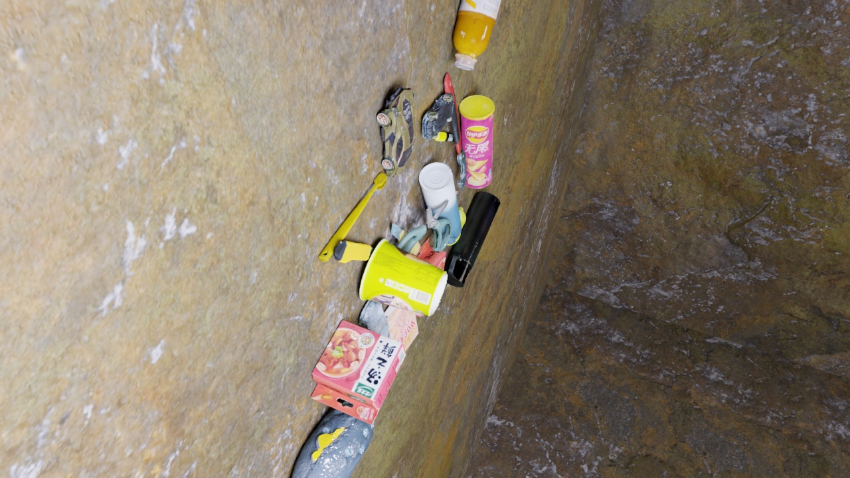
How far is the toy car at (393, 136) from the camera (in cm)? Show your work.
Edges: (395, 90), (395, 175)
Real size parallel to the image plane ≈ 13.2 cm
Apparent size = 175 - 90 = 85 px
Focal length ≈ 610 px
Depth = focal length * real size / apparent size = 610 * 13.2 / 85 = 94.7 cm
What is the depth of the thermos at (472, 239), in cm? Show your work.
Edges: (490, 193), (449, 284)
Real size parallel to the image plane ≈ 24.5 cm
Apparent size = sqrt((490 - 449)^2 + (284 - 193)^2) = 100 px
Depth = focal length * real size / apparent size = 610 * 24.5 / 100 = 149.4 cm
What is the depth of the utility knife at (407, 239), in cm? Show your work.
Edges: (390, 232), (424, 232)
Real size parallel to the image plane ≈ 6.4 cm
Apparent size = 424 - 390 = 34 px
Depth = focal length * real size / apparent size = 610 * 6.4 / 34 = 114.8 cm
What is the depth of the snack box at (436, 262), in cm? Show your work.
Edges: (430, 235), (429, 314)
Real size parallel to the image plane ≈ 16.7 cm
Apparent size = sqrt((430 - 429)^2 + (314 - 235)^2) = 79 px
Depth = focal length * real size / apparent size = 610 * 16.7 / 79 = 128.9 cm
